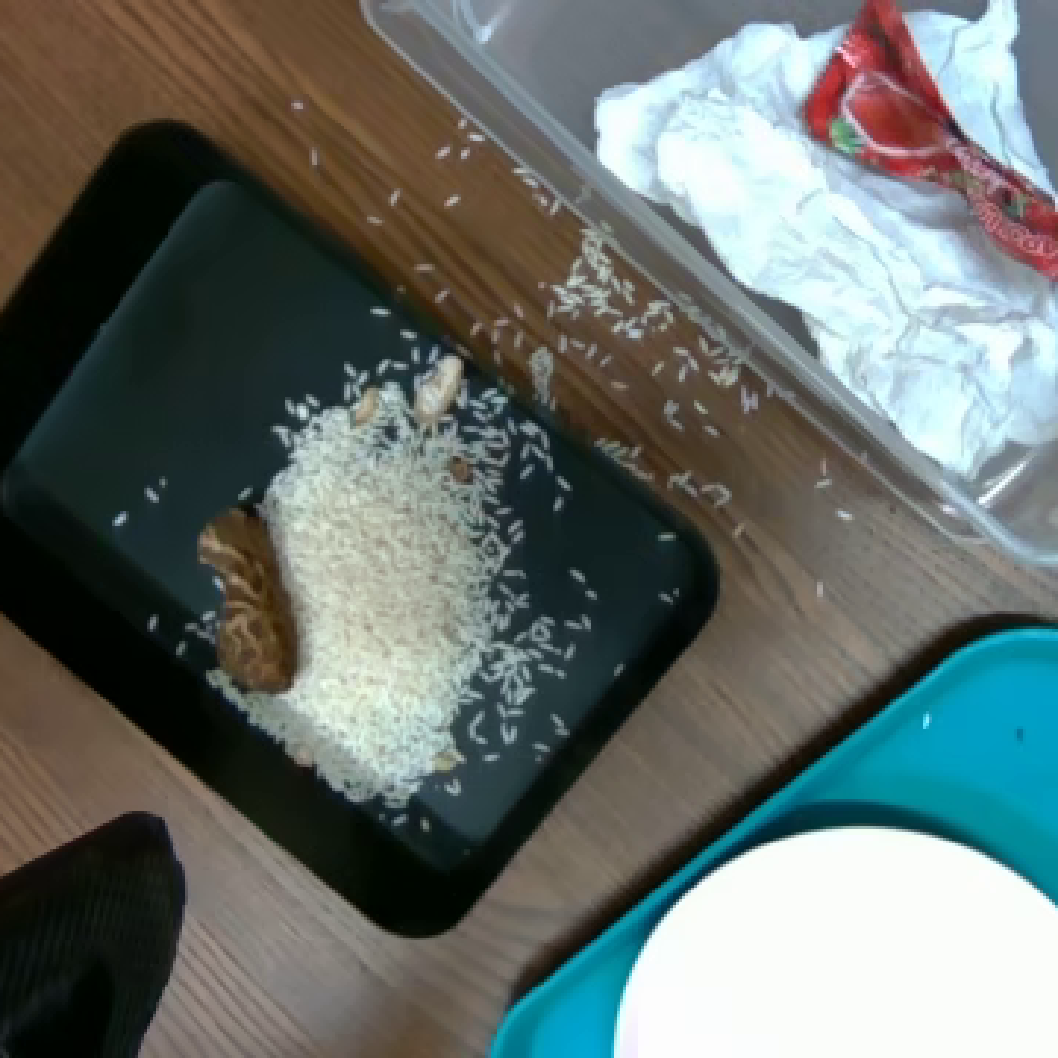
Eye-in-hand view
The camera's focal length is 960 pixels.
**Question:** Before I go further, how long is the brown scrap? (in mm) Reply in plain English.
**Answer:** Looks like 70mm.

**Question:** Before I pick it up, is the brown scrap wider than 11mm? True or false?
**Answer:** true

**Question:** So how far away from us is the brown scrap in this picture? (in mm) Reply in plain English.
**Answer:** 363mm.

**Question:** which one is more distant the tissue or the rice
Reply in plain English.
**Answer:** I'd go with the rice.

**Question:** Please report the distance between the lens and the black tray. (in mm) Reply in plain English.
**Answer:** The depth is 383mm.

